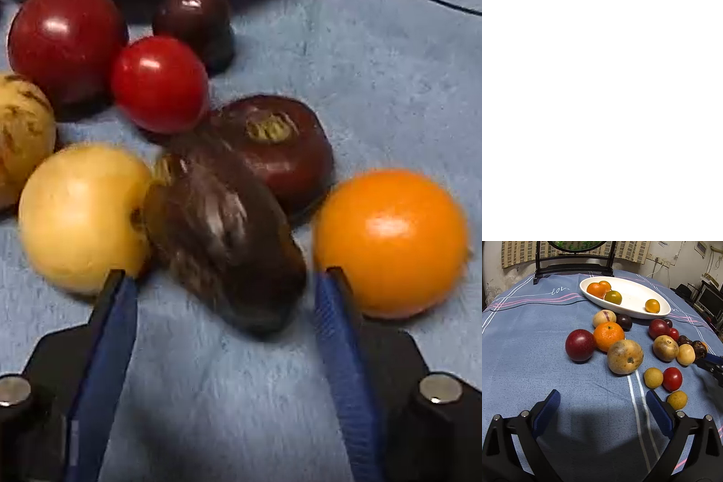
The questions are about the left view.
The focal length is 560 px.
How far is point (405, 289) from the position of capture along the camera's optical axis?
4.82 inches

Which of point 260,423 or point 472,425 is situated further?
point 260,423

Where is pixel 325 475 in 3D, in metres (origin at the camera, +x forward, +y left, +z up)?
(0.124, -0.020, -0.056)

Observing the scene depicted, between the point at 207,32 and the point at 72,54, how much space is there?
45 mm

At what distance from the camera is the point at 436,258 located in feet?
0.396

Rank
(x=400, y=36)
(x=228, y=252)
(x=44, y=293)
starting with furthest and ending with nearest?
1. (x=400, y=36)
2. (x=44, y=293)
3. (x=228, y=252)

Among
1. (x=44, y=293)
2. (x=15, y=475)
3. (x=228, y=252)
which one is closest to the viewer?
(x=15, y=475)

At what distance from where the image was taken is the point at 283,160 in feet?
0.482

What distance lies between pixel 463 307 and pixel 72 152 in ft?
0.363

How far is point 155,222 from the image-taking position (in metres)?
0.123

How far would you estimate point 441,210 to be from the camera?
124 mm

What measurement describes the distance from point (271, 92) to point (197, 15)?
37 millimetres

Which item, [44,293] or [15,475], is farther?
[44,293]

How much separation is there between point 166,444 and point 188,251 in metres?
0.049

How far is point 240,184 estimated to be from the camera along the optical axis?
11.5 cm

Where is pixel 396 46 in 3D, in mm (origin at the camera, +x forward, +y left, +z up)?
(190, -58, 69)

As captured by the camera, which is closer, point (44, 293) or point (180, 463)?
point (180, 463)

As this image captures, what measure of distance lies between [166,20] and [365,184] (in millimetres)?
91

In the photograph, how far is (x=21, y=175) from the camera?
14.8 centimetres

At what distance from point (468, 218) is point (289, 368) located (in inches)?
2.74

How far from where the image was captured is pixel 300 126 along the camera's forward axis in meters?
0.153

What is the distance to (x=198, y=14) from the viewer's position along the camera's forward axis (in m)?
0.171

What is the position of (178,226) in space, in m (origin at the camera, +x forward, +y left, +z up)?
(0.116, 0.013, 0.003)
